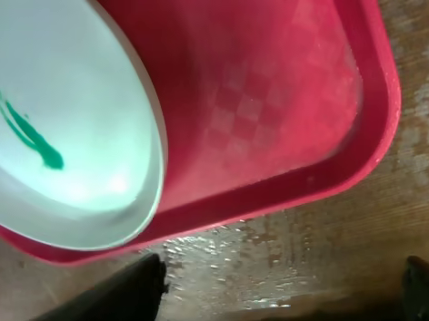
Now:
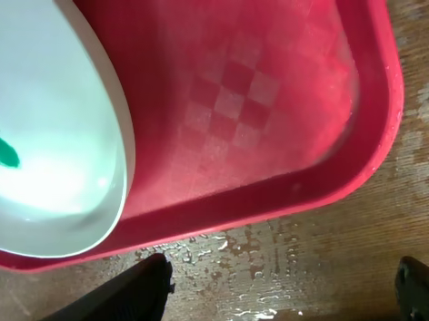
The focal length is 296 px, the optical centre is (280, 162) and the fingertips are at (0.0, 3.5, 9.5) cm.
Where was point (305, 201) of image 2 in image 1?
[318, 191]
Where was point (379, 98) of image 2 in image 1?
[380, 99]
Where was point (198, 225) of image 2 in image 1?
[223, 216]
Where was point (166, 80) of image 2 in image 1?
[195, 89]
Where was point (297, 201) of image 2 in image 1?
[310, 192]
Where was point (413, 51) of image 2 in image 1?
[408, 58]
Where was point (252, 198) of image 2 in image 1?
[271, 189]
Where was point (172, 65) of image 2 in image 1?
[200, 76]
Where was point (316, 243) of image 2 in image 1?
[328, 231]
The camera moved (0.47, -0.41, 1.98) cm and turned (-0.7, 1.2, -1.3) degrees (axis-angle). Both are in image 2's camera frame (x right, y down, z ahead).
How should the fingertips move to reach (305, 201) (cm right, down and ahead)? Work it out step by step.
In image 1: (318, 191)
Lens distortion: small
With the camera's turn undone = (318, 191) rotated by (0.7, -1.2, 1.3) degrees = (311, 188)
Disparity in y = 188 - 201 = -13 px
Pixels from centre = 188 - 162 = 26 px
Depth = (focal length * move down - pixels from centre * move ahead) / disparity = (296 * (-0.41) - 26 * 1.98) / (-13) = (-121.36 - 51.48) / (-13) = -172.84 / (-13) = 13.3 cm
Right of the camera = (x - centre x) * depth / focal length = (305 - 280) * 13.3 / 296 = 1.1 cm
Down from the camera = (y - centre y) * depth / focal length = (201 - 162) * 13.3 / 296 = 1.8 cm
From the fingertips = (right, down, depth) - fingertips = (1.1, 1.8, 13.3) - (0.0, 3.5, 9.5) = (1.1, -1.7, 3.8) cm
Would the fingertips close on that exact spot? no
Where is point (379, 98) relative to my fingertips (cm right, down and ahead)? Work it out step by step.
In image 1: (380, 99)
Lens distortion: small
With the camera's turn undone = (380, 99) rotated by (0.7, -1.2, 1.3) degrees = (375, 98)
Disparity in x = 375 - 379 = -4 px, too small to triangulate
Depth by eye: about 11.2 cm
Right of the camera = (x - centre x) * depth / focal length = (379 - 280) * 11.2 / 296 = 3.7 cm
Down from the camera = (y - centre y) * depth / focal length = (98 - 162) * 11.2 / 296 = -2.4 cm
From the fingertips = (right, down, depth) - fingertips = (3.7, -2.4, 11.2) - (0.0, 3.5, 9.5) = (3.7, -5.9, 1.7) cm
Would the fingertips close on that exact spot? no
